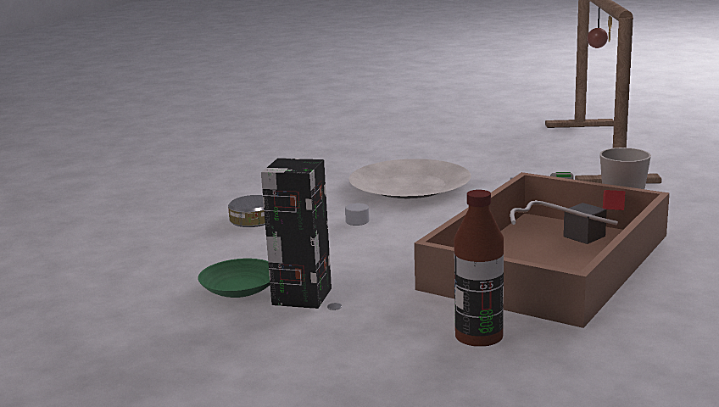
Q1. What's the camera's distance to the bowl at pixel 236,277 (feet)?
A1. 4.7 feet

Q2. How far is the spot at pixel 303,399 from me, looking through this camera (feet)?
A2. 3.6 feet

Q3. Is the cube at pixel 584,225 farther from the camera than the plate at pixel 409,178, or is it the other way around?
A3. The plate

